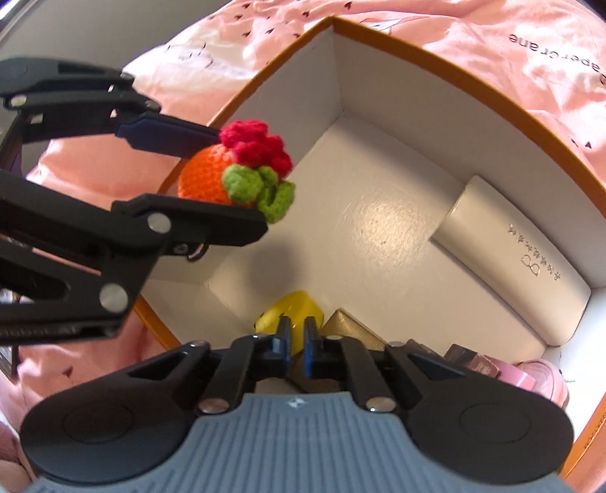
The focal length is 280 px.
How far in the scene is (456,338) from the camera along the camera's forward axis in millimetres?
193

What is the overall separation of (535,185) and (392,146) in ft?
0.419

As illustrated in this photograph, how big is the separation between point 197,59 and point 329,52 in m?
0.183

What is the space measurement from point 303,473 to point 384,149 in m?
0.243

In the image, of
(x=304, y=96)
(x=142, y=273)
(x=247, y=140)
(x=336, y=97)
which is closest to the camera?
(x=142, y=273)

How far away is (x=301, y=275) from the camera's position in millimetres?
227

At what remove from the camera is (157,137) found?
0.103 meters

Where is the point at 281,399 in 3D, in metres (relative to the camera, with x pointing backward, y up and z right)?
(-0.054, -0.032, -0.004)

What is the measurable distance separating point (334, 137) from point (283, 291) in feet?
0.468

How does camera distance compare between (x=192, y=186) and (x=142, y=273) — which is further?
(x=192, y=186)

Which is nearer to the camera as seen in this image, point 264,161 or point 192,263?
point 264,161

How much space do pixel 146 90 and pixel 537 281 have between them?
399mm

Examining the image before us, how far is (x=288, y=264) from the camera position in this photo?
23.1 centimetres

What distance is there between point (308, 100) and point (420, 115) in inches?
3.31

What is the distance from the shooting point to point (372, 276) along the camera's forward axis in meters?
0.217

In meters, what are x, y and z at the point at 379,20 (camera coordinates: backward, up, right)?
(-0.274, 0.296, 0.101)

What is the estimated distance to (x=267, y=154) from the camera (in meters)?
0.107

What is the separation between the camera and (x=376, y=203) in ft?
0.741

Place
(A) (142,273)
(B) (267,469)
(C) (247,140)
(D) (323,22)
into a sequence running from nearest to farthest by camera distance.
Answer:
1. (B) (267,469)
2. (A) (142,273)
3. (C) (247,140)
4. (D) (323,22)

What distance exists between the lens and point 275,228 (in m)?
0.238

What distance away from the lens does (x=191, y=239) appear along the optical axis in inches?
3.38

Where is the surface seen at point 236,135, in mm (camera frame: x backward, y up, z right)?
(-104, 44, -26)

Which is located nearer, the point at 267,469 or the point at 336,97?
the point at 267,469
